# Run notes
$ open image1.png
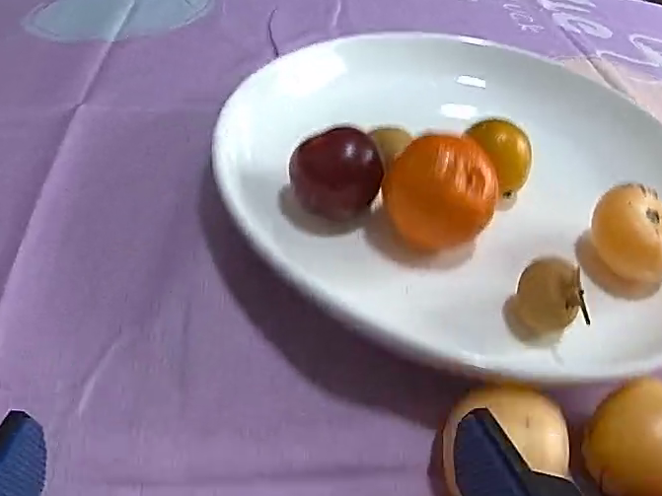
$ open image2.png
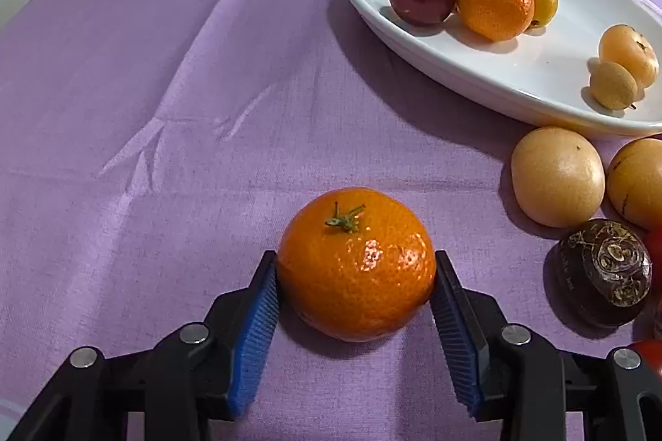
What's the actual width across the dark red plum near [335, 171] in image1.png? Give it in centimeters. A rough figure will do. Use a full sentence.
To grasp the dark red plum near [335, 171] in image1.png, the gripper must open about 4 centimeters.
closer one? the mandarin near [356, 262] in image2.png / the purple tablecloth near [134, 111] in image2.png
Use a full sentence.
Of the purple tablecloth near [134, 111] in image2.png and the mandarin near [356, 262] in image2.png, the one nearer the lens is the mandarin.
